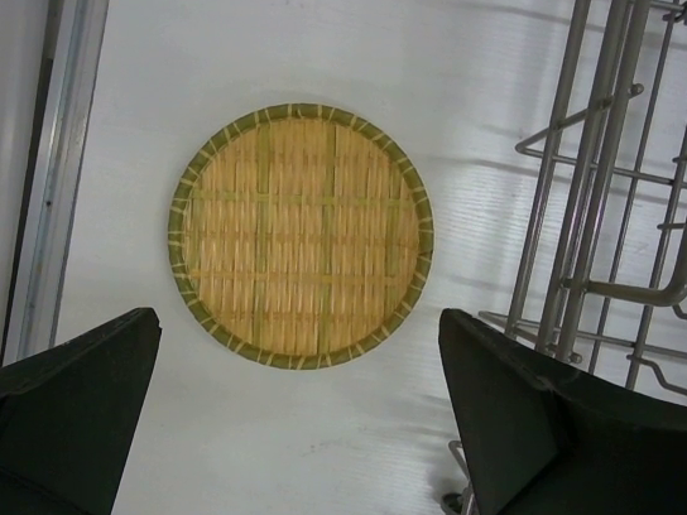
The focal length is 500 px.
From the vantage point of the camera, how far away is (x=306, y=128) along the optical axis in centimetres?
33.1

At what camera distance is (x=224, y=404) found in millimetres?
350

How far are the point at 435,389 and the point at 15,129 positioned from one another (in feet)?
1.255

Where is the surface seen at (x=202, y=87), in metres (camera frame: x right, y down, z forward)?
(-0.099, -0.119, 0.344)

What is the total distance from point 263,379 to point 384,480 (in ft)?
0.379

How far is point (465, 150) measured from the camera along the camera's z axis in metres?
0.354

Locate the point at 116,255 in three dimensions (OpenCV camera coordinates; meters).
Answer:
(-0.162, -0.001, 0.344)

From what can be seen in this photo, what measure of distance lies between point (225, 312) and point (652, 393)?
31.0cm

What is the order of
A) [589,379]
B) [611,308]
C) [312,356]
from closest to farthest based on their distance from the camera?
[589,379]
[312,356]
[611,308]

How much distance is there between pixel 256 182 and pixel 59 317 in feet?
0.567

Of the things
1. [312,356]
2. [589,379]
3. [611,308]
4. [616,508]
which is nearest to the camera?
[616,508]

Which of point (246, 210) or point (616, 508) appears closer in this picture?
point (616, 508)

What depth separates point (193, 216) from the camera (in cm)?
32.9

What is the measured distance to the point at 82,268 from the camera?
1.126 feet

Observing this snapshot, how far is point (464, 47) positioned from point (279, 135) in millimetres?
146

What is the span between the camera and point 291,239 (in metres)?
0.341

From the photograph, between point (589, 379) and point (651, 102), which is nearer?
point (589, 379)

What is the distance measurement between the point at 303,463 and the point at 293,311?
0.114 meters

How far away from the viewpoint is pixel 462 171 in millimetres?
355

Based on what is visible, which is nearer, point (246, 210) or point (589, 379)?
point (589, 379)

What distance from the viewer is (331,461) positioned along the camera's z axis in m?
0.355

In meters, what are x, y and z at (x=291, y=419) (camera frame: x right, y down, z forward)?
(-0.038, 0.117, 0.353)

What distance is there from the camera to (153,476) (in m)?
0.350
